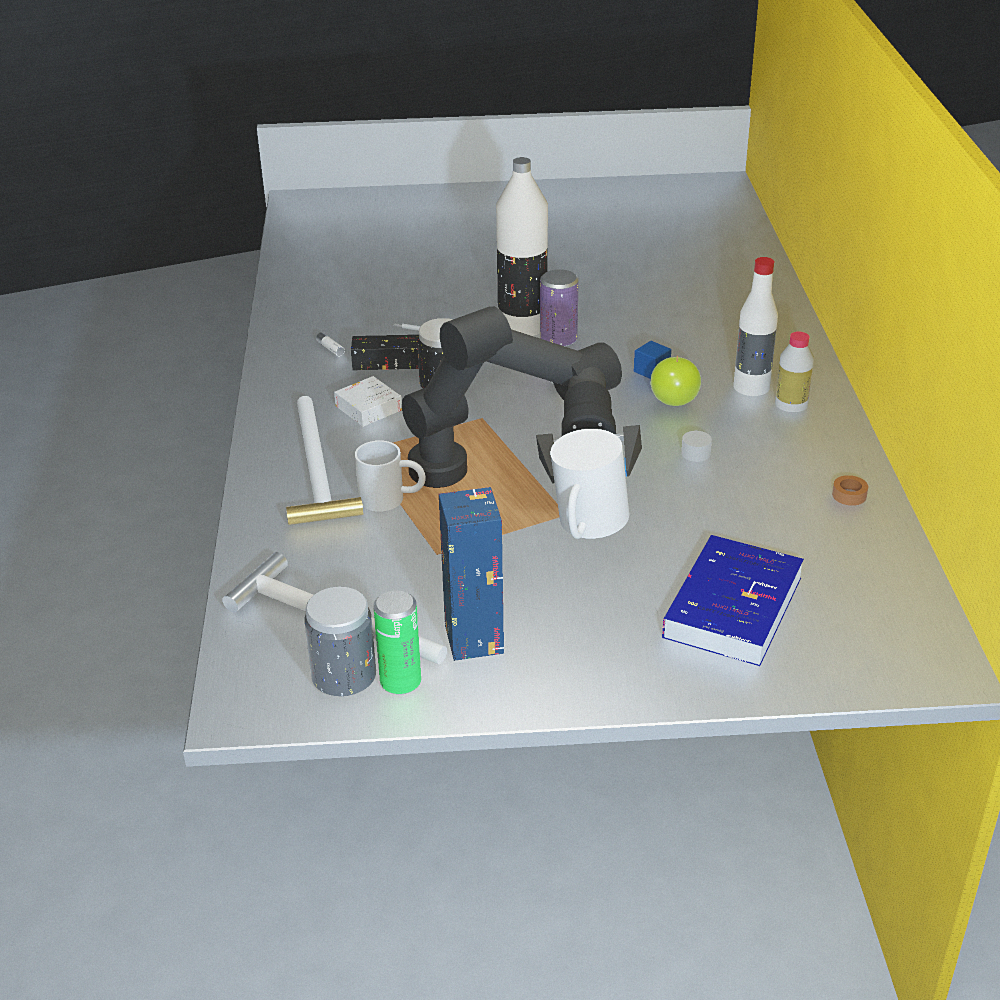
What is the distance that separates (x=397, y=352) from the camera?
2.442m

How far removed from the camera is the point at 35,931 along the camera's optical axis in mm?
2444

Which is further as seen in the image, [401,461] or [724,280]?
[724,280]

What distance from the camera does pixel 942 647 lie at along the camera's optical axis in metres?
1.878

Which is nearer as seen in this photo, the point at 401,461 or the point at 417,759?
the point at 401,461

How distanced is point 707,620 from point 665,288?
978 millimetres

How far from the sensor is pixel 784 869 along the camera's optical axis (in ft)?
8.289

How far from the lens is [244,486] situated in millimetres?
2191

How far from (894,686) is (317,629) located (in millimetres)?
729

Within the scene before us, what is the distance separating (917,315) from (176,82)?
2727mm

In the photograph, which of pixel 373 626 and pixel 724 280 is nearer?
pixel 373 626

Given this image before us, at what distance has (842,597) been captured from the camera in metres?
1.962

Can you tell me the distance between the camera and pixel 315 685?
5.989ft

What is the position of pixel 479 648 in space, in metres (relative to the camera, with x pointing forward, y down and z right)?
(1.866, 0.192, -0.027)

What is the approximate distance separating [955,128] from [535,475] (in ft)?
2.533

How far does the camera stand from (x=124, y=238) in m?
4.325

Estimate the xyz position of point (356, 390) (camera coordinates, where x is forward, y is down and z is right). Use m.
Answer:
(2.355, -0.179, -0.235)
